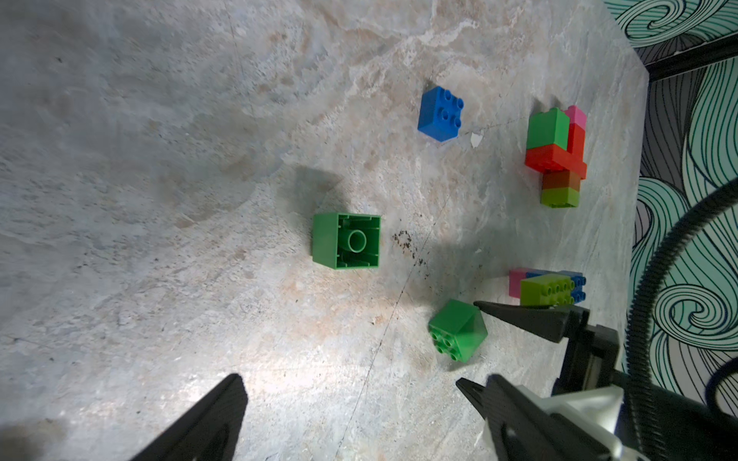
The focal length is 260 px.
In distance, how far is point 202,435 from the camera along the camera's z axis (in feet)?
0.22

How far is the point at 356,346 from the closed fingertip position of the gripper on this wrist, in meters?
0.12

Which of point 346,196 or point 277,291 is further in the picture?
point 346,196

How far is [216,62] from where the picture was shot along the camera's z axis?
154 millimetres

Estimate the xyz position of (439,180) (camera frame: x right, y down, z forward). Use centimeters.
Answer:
(7.3, -5.0, 25.3)

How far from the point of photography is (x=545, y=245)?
0.36 m

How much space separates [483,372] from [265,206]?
293 millimetres

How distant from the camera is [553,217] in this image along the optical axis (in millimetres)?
373

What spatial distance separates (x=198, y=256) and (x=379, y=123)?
0.16 meters

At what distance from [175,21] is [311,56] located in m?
0.08

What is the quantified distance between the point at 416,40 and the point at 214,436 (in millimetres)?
283

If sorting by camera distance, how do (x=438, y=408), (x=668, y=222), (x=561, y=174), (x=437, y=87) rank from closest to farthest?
(x=437, y=87) < (x=438, y=408) < (x=561, y=174) < (x=668, y=222)

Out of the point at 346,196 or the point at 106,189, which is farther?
the point at 346,196

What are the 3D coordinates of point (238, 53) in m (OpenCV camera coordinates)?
(-0.077, -0.105, 0.160)

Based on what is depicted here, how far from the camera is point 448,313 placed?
254 millimetres

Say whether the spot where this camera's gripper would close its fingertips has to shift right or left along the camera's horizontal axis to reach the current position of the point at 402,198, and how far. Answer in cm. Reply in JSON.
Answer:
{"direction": "right", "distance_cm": 3.3}

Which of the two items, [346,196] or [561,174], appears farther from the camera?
[561,174]

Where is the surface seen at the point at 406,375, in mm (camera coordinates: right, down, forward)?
(39, 121, 240)

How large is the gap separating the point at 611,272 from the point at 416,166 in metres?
0.53

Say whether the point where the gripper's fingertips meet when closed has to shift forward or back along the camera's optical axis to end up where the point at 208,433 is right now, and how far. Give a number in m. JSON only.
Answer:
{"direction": "back", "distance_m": 0.024}

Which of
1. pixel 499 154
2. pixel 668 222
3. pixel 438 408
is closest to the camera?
pixel 438 408

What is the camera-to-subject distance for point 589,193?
0.44 metres

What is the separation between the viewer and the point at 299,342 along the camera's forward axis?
18.6cm

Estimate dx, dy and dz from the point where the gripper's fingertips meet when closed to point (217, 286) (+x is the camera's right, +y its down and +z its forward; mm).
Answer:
(-90, -21, 63)

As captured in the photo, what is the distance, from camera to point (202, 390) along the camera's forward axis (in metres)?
0.16

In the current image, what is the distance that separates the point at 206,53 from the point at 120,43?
1.51 inches

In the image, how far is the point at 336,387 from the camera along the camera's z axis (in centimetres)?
20.4
